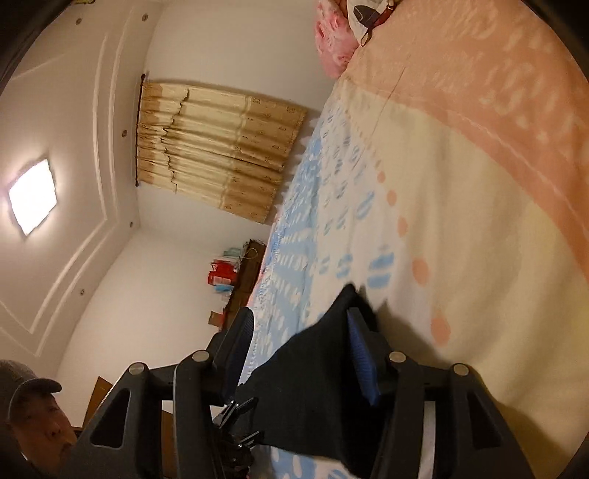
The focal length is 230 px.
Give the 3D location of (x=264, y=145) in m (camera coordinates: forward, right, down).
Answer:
(2.122, -0.337, -1.101)

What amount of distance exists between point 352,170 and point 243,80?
2191 millimetres

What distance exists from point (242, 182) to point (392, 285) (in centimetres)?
255.3

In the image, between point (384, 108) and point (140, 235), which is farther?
point (140, 235)

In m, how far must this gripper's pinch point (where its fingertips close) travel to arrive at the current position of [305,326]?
0.116

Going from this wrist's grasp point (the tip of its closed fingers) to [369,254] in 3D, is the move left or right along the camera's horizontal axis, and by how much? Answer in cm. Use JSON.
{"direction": "right", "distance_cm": 5.0}

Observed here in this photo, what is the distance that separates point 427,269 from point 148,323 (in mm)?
3087

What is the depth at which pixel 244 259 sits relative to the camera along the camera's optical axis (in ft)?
9.212

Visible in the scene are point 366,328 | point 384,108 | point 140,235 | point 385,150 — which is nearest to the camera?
point 366,328

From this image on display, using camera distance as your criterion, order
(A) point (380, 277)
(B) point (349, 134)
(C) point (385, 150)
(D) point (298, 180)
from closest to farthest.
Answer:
(A) point (380, 277)
(C) point (385, 150)
(B) point (349, 134)
(D) point (298, 180)

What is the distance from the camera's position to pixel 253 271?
2751mm

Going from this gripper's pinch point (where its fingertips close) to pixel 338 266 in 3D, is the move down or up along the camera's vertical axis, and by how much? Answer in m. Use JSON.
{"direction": "up", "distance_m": 0.024}

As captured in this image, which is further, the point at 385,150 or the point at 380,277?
the point at 385,150

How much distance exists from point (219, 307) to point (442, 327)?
9.978 ft

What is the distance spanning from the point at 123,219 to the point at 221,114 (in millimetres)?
2072

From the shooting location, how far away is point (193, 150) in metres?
2.196

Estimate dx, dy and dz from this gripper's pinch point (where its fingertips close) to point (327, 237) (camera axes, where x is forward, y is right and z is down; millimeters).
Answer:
(145, 36, -56)

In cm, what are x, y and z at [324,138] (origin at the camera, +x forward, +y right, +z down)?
(58.2, 7.8, -32.5)

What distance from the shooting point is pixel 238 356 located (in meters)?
0.087

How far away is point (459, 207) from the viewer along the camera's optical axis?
7.9 centimetres

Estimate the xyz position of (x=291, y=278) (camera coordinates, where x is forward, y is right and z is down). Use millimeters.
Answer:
(418, -11, 46)

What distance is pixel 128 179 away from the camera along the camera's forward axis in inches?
90.95

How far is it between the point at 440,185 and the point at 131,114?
3019 millimetres

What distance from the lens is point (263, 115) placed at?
6.217ft

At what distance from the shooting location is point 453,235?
81 mm

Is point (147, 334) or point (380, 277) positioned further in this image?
point (147, 334)

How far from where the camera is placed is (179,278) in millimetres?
2896
